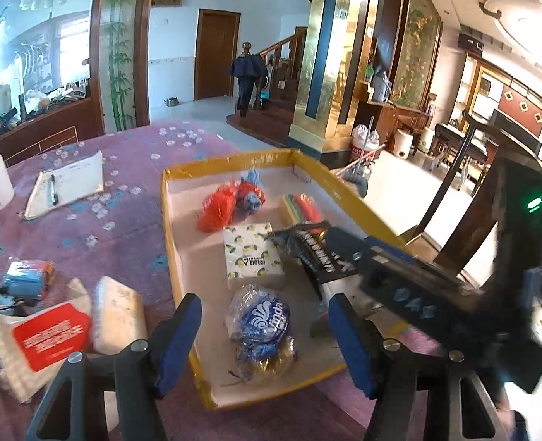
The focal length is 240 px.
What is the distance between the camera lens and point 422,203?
214.2cm

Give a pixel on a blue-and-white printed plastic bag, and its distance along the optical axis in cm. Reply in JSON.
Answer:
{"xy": [260, 322], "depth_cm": 16.8}

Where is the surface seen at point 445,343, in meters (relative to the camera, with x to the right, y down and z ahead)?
(0.075, 0.051, 0.071)

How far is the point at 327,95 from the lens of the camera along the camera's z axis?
179.9 cm

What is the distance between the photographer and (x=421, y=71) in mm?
2873

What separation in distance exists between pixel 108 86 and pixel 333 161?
1.992 meters

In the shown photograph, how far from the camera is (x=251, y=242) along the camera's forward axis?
0.784 feet

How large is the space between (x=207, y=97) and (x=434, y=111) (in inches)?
184.93

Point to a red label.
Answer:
[51,336]

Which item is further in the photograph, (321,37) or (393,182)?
(393,182)

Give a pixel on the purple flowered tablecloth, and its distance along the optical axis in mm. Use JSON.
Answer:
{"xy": [131, 214], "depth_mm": 298}

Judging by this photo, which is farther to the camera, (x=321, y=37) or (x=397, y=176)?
(x=397, y=176)

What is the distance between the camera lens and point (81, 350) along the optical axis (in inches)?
4.79

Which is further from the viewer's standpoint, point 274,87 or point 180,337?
point 274,87

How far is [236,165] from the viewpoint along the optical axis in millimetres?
368

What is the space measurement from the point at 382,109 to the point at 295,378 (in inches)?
108.86

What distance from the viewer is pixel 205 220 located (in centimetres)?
26.6

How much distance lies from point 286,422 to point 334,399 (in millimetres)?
44

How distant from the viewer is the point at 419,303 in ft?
0.284

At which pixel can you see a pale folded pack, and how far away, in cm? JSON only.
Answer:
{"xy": [119, 314], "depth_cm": 15.5}

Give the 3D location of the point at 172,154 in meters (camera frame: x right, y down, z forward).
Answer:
(-0.210, -0.143, 0.465)
